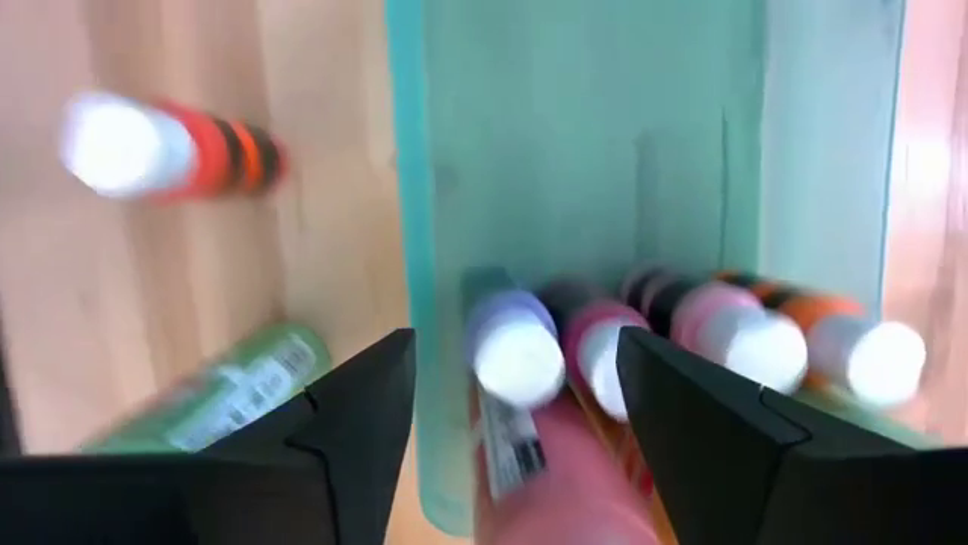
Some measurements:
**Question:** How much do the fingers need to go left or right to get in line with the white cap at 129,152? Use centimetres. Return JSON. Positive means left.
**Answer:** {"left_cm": 11.0}

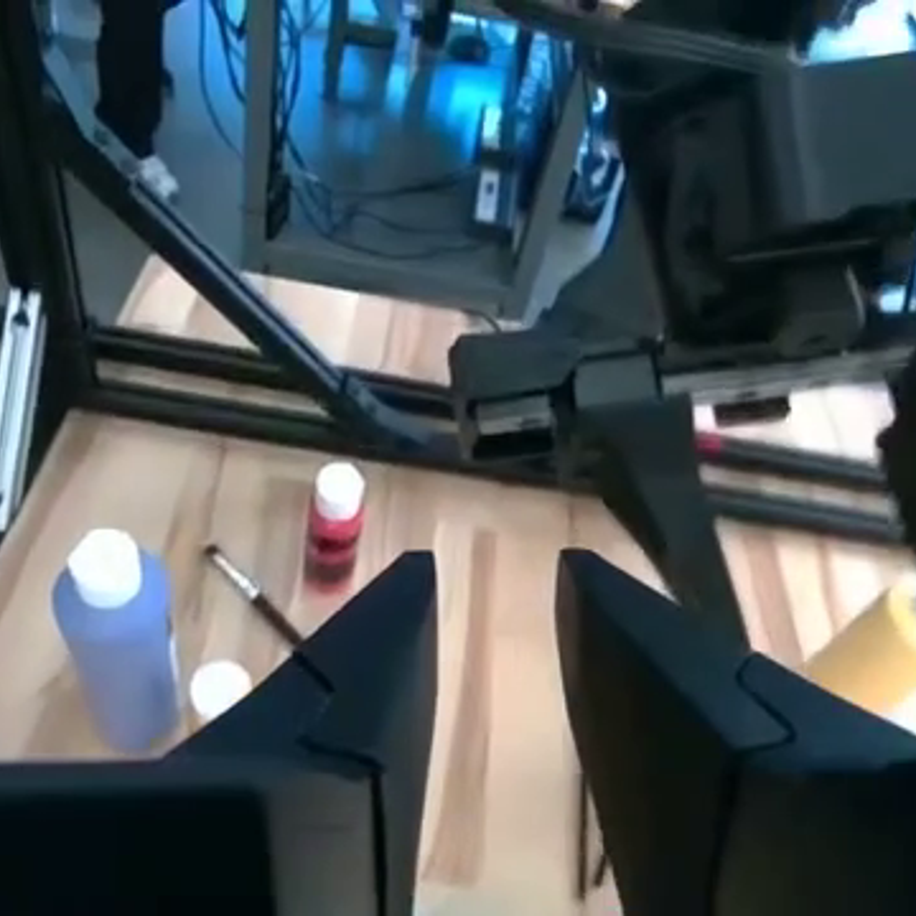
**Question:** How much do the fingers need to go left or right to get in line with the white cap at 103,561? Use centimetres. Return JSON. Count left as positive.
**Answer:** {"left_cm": 15.0}

